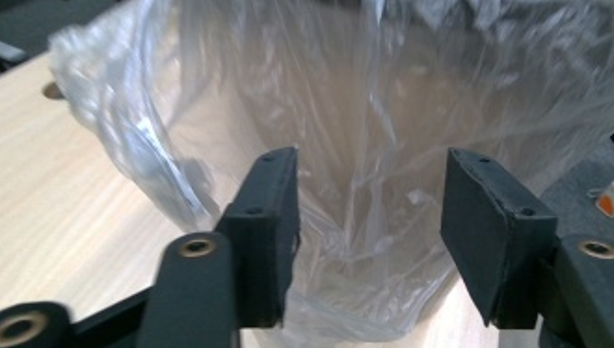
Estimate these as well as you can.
Length of the straight line joining pixel x=471, y=347 and pixel x=588, y=274?
[1] 405 millimeters [2] 272 millimeters

[2]

Between pixel x=49, y=6 and pixel x=41, y=224, what's closest to the camera?
[1] pixel x=41, y=224 [2] pixel x=49, y=6

[1]

Need depth of pixel x=12, y=138 from the camera.
[1] 768 millimeters [2] 253 millimeters [3] 1336 millimeters [4] 441 millimeters

[4]

Give the depth of pixel x=471, y=347 relative to the camera.
[1] 142 millimeters [2] 293 millimeters

[2]

camera distance: pixel x=6, y=157 less than pixel x=134, y=267?
[1] Yes [2] No

[2]

Report the depth value at pixel x=588, y=274.
[1] 58 millimeters [2] 120 millimeters

[1]

